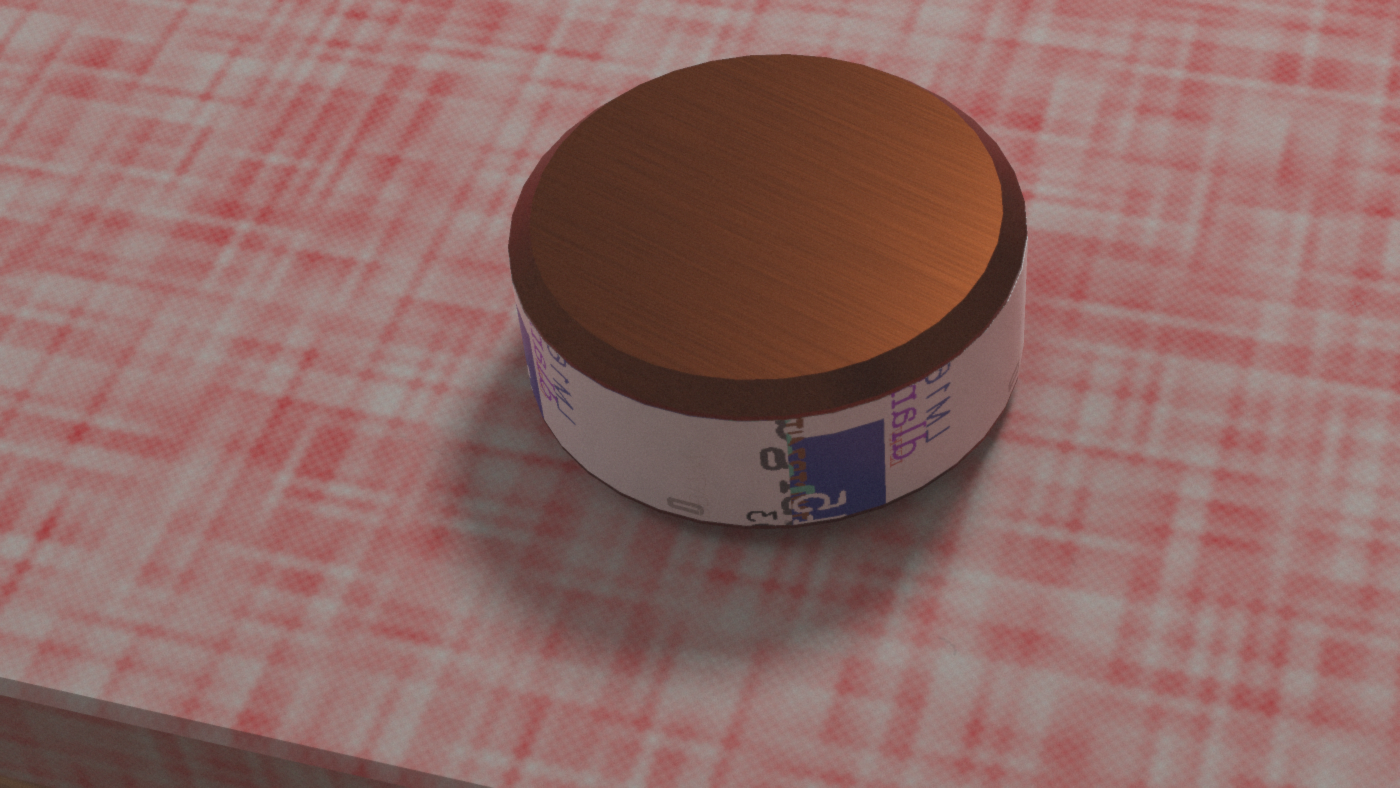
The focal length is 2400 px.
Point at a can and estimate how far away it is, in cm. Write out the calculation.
Position in the image: (771, 290)
Opposite edges: (514, 291), (1025, 291)
Apparent size = 1025 - 514 = 511 px
Physical size ≈ 8.2 cm
Distance = focal length * physical size / apparent size = 2400 * 8.2 / 511 = 38.5 cm
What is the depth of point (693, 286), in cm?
38.0
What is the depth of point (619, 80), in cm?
46.9
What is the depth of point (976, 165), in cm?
39.4
